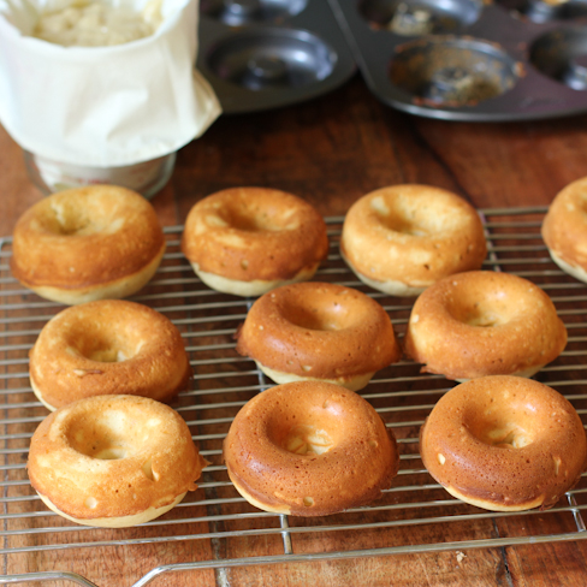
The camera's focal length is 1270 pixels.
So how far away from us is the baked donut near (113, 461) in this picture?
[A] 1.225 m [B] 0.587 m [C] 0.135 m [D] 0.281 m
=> B
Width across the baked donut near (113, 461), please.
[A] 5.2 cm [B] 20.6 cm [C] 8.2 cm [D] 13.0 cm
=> C
